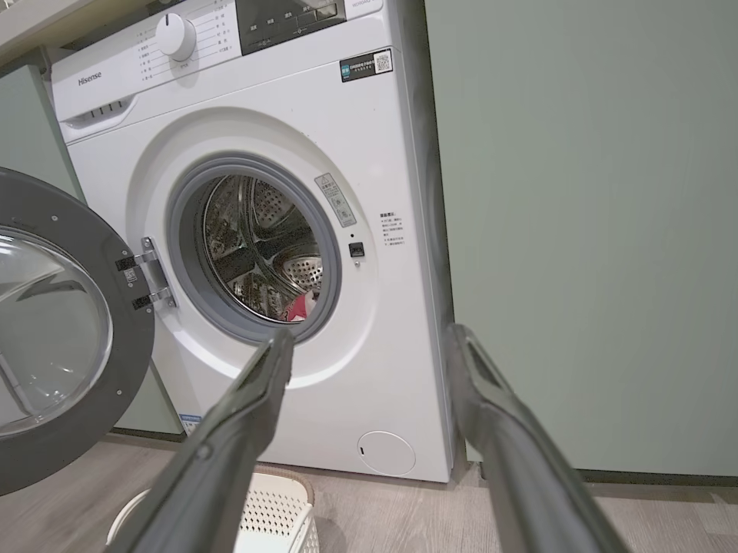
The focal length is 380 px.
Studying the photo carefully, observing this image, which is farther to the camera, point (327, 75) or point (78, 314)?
point (78, 314)

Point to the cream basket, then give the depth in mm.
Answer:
(275, 508), 650 mm

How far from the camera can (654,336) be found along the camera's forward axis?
0.51 meters

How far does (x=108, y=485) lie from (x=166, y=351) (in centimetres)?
45.0

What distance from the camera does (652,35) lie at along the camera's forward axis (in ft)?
1.28

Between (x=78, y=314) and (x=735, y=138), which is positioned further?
(x=78, y=314)

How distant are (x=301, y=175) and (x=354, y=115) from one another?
122mm

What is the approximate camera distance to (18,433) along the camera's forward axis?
522 mm

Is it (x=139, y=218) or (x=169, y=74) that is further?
(x=139, y=218)

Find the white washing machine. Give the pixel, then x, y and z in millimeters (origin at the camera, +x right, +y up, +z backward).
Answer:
[373,322], at (8, -75, -607)

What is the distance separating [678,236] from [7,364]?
0.92 metres

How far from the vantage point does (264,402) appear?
0.262ft

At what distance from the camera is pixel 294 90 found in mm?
501

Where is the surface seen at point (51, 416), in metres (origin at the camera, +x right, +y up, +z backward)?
(-0.490, -0.217, -0.559)

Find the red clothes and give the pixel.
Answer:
(300, 308)

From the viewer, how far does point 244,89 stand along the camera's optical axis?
1.705 feet

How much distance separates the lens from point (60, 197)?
558 mm

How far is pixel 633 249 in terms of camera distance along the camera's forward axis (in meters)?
0.47

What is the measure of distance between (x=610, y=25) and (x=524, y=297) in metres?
0.34

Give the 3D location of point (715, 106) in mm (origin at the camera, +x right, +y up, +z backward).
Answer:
(382, 188, -399)
